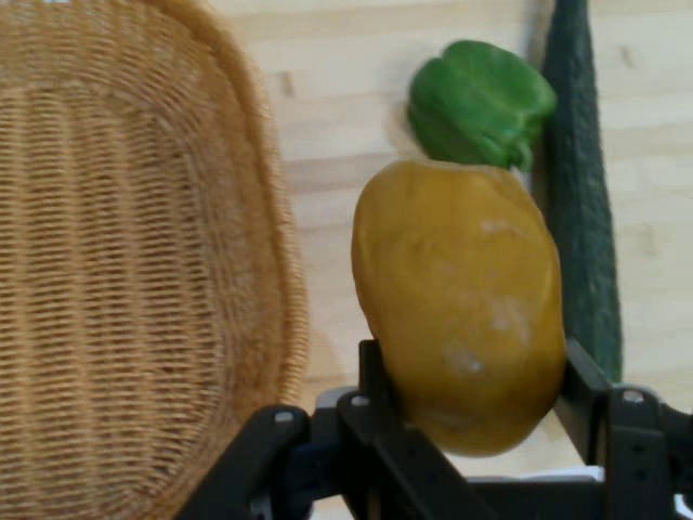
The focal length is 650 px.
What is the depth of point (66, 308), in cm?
36.5
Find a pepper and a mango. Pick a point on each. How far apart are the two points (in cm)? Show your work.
Pepper: pixel (482, 103), depth ≈ 37.5 cm
Mango: pixel (460, 314), depth ≈ 15.0 cm
Offset across the image ≈ 11.4 cm
Depth offset = 37.5 − 15.0 = 22.5 cm
Distance = √(offset across the image² + depth offset²) = √(11.4² + 22.5²) = 25.2 cm
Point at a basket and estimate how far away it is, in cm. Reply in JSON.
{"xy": [120, 261], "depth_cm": 37.7}
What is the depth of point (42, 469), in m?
0.336
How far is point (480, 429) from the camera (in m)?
0.153
